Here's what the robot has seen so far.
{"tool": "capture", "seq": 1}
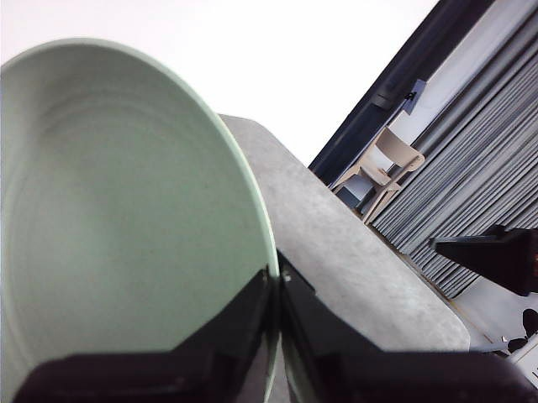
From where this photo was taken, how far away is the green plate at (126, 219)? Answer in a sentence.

The green plate at (126, 219) sits 0.192 m from the camera.

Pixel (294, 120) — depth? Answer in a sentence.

The estimated depth of pixel (294, 120) from the camera is 1.306 m.

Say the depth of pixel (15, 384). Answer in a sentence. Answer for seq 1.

Pixel (15, 384) lies at roughly 0.199 m from the camera.

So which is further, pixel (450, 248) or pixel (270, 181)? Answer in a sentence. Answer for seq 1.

Between pixel (450, 248) and pixel (270, 181), the object deeper in the scene is pixel (270, 181).

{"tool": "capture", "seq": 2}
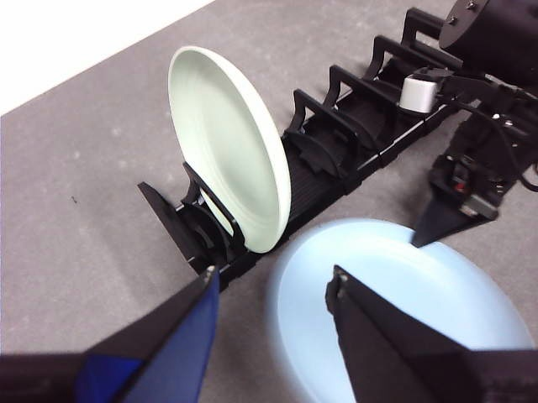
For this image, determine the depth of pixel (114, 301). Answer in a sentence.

Seen from the camera, pixel (114, 301) lies at a depth of 0.422 m.

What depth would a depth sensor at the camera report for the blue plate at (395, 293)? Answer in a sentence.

Looking through the camera, the blue plate at (395, 293) is about 0.353 m away.

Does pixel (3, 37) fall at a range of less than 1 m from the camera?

yes

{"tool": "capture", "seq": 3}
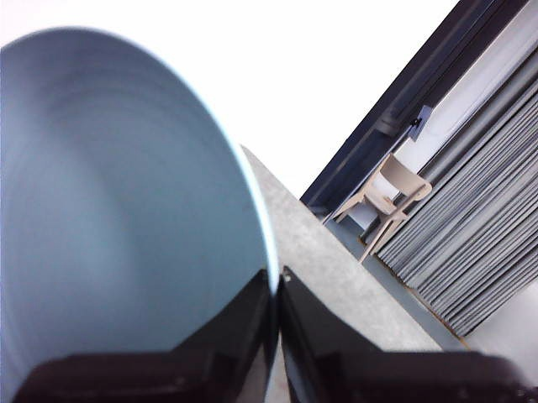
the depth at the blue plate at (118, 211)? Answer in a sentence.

Measured from the camera, the blue plate at (118, 211) is 0.179 m away.

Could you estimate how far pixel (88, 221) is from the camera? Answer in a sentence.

The depth of pixel (88, 221) is 0.182 m.

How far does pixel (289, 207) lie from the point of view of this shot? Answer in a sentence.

The camera is separated from pixel (289, 207) by 0.959 m.

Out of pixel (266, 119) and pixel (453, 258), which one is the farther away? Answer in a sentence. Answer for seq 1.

Comparing pixel (453, 258) and pixel (266, 119), the more distant object is pixel (266, 119).

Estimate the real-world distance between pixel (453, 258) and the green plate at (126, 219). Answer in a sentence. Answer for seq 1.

The segment joining pixel (453, 258) and the green plate at (126, 219) has a length of 0.336 m.

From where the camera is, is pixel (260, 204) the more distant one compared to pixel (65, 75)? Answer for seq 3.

no

